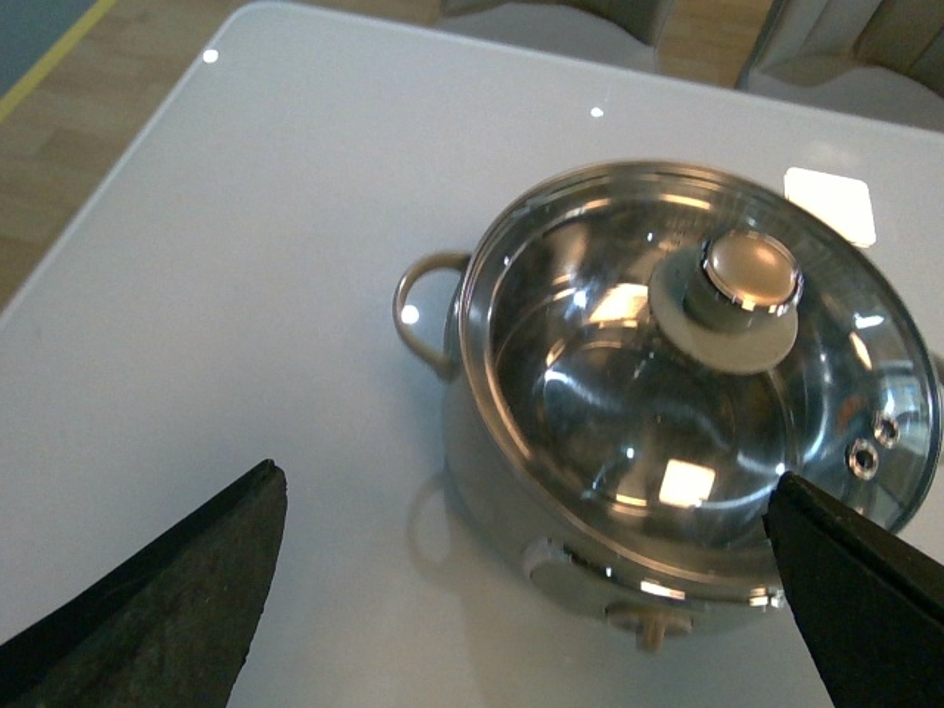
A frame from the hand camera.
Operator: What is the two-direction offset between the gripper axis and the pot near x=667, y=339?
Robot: You'd move 8.3 cm to the right and 5.8 cm down.
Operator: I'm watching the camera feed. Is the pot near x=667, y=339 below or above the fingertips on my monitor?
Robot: The pot near x=667, y=339 appears above the fingertips in the image.
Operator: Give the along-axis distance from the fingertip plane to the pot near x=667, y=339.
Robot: Around 16.5 cm forward.
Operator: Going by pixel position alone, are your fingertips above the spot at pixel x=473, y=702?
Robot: Yes.
